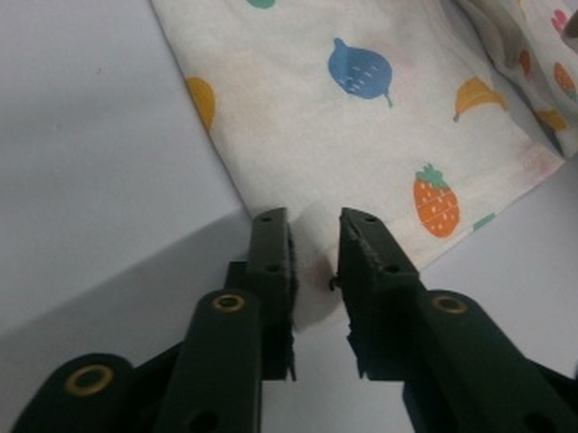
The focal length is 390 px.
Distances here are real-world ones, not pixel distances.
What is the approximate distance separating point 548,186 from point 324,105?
136mm

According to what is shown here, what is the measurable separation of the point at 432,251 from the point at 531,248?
68 mm

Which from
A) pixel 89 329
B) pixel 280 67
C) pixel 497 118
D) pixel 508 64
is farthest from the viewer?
pixel 508 64

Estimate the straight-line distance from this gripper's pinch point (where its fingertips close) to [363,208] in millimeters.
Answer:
28

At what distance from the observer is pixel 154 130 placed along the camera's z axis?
0.360 feet

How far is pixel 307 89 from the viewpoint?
0.140 metres

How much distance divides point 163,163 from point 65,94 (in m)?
0.030

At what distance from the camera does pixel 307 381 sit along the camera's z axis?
0.106 meters

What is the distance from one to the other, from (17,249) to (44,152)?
0.98 inches

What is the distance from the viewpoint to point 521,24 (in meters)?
0.244

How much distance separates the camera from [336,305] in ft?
0.386

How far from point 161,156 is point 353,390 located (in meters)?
0.085

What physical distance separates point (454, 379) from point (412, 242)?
0.087 m

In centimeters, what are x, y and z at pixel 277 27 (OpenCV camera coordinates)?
(-0.4, -6.9, 14.4)

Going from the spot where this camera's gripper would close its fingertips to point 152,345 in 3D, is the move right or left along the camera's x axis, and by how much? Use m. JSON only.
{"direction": "left", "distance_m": 0.039}

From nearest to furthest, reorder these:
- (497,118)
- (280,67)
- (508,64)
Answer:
(280,67) → (497,118) → (508,64)

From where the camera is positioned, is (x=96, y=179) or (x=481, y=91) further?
(x=481, y=91)

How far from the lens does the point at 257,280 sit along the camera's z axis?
0.073m

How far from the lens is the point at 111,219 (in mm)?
96

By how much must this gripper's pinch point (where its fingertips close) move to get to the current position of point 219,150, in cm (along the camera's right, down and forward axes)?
(-2.8, -2.7, 0.2)

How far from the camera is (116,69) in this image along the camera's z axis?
0.363 ft

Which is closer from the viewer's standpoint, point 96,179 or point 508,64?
point 96,179

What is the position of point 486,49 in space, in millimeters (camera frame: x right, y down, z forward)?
(110, -93, 220)

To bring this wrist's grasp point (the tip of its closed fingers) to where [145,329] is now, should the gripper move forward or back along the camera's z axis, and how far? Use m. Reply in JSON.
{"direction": "back", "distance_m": 0.022}

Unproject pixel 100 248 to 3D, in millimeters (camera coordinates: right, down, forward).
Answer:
(-45, 8, 93)

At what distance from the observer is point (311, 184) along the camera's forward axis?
12.5 cm

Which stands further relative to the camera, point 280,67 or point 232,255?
point 280,67
